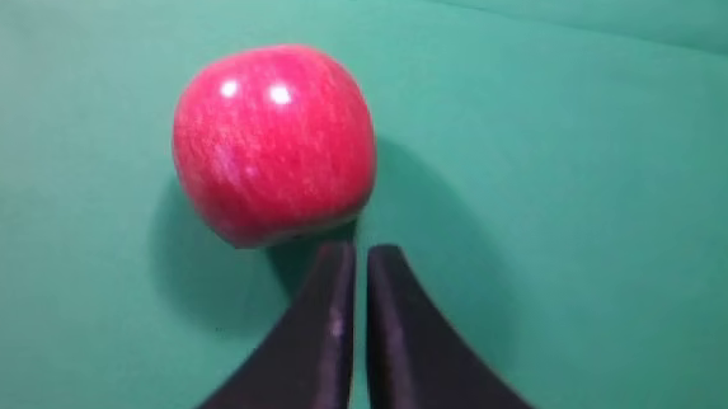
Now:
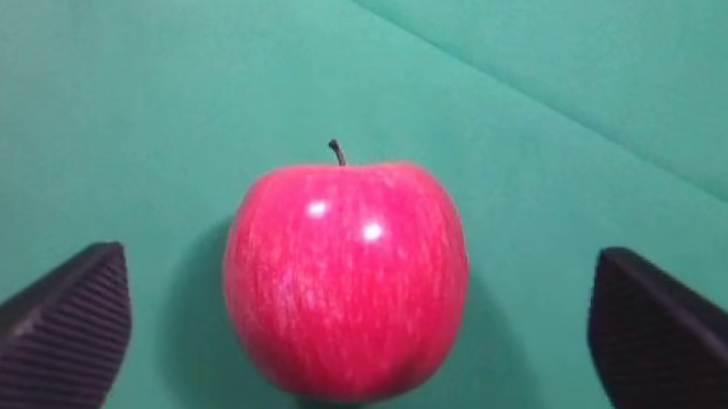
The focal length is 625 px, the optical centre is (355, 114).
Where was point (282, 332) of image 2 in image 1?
[220, 177]
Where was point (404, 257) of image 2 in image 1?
[298, 94]
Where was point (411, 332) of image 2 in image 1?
[320, 150]
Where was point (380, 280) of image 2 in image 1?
[281, 112]
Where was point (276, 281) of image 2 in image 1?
[204, 139]
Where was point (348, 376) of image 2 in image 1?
[280, 196]
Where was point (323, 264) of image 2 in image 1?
[234, 113]
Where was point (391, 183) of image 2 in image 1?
[279, 50]
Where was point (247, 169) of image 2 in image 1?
hidden
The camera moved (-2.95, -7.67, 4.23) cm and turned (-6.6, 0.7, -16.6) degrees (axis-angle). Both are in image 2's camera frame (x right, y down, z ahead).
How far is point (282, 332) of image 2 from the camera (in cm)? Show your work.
Match in image 1: (220, 177)
Lens distortion: small
Without the rotation = (220, 177) rotated by (6.6, -0.7, 16.6) degrees = (210, 64)
Parallax in y = 64 - 332 = -268 px
Pixels from centre = 64 - 114 = -50 px
Depth = (focal length * move down - pixels from centre * move ahead) / parallax = (625 * (-7.67) - (-50) * 4.23) / (-268) = (-4793.75 - (-211.5)) / (-268) = -4582.25 / (-268) = 17.1 cm
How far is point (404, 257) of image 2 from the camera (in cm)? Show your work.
Match in image 1: (298, 94)
Lens distortion: small
Without the rotation = (298, 94) rotated by (6.6, -0.7, 16.6) degrees = (308, 5)
Parallax in y = 5 - 257 = -252 px
Pixels from centre = 5 - 114 = -109 px
Depth = (focal length * move down - pixels from centre * move ahead) / parallax = (625 * (-7.67) - (-109) * 4.23) / (-252) = (-4793.75 - (-461.07)) / (-252) = -4332.68 / (-252) = 17.2 cm
